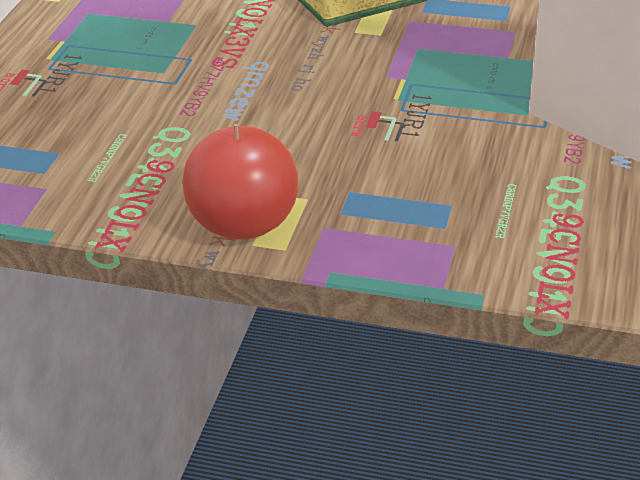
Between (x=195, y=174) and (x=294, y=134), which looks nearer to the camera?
(x=195, y=174)

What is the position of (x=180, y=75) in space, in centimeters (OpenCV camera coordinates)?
(-11.3, -13.3, 100.4)

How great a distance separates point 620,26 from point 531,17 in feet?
0.725

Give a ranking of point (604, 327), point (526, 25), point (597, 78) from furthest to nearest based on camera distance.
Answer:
1. point (526, 25)
2. point (597, 78)
3. point (604, 327)

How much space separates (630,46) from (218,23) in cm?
37.5

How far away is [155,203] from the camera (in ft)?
2.853

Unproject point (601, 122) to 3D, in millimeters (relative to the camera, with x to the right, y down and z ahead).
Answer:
(204, -85, 900)

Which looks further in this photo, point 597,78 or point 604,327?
point 597,78

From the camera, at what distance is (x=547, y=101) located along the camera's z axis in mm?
927

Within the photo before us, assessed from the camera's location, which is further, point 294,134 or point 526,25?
point 526,25

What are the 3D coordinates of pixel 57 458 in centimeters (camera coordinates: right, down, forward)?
(-28.2, 23.5, 133.6)

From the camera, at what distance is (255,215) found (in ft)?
2.615

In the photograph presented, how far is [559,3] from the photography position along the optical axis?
87.5 centimetres

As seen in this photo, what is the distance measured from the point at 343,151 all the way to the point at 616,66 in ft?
0.665

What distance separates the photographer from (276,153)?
0.803 metres

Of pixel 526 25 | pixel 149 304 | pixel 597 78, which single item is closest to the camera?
pixel 597 78

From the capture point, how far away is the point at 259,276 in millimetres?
808

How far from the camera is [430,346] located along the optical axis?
197.8 cm

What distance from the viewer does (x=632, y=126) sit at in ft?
2.894

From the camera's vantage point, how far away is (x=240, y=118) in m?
0.952

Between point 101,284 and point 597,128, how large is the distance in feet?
2.200

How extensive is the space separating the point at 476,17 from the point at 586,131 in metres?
0.197
